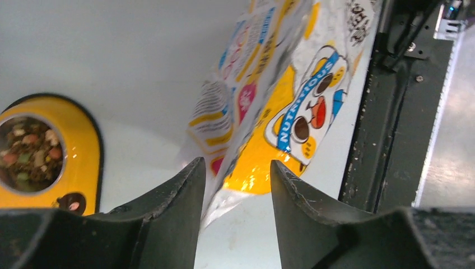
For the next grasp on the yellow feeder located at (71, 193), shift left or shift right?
left
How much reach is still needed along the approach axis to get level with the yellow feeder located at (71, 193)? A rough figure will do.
~4 in
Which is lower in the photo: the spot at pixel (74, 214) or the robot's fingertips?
the spot at pixel (74, 214)
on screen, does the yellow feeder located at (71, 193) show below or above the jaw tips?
below
